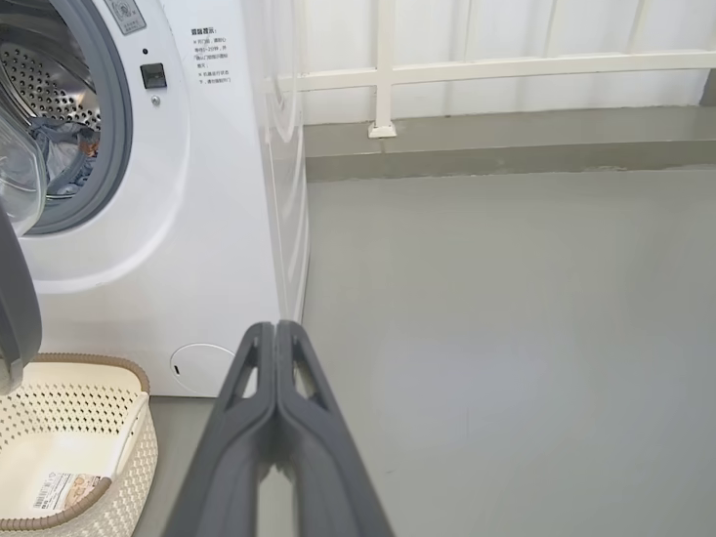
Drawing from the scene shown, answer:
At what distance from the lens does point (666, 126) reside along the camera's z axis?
49.19 inches

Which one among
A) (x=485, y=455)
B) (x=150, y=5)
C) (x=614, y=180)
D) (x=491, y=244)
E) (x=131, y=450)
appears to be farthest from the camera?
(x=614, y=180)

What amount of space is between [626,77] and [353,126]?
2.197 feet

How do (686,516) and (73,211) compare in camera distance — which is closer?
(73,211)

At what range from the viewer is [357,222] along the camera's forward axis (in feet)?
3.440

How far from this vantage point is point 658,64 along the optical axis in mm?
1205

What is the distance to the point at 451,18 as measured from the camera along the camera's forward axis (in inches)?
44.85

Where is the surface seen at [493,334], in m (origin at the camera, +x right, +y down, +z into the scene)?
(0.194, 0.097, 0.760)

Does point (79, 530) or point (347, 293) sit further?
point (347, 293)

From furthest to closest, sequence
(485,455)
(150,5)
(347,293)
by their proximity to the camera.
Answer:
(347,293), (485,455), (150,5)

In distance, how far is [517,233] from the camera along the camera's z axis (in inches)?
39.32

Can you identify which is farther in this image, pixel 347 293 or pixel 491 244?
pixel 491 244

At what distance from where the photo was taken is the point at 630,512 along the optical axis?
0.541m

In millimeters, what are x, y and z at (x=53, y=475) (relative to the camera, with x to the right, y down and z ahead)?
(-379, 263, 540)

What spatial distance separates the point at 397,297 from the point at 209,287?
39.5cm

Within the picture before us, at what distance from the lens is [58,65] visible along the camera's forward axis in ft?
1.993

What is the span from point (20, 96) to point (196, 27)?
1.528 feet

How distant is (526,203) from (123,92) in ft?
2.943

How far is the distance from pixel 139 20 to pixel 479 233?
30.32 inches

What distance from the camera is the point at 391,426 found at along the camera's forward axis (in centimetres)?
61.8

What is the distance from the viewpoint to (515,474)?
0.571 m

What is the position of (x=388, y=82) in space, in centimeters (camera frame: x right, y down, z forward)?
(6.9, -44.2, 116.6)

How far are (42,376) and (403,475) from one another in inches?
17.92
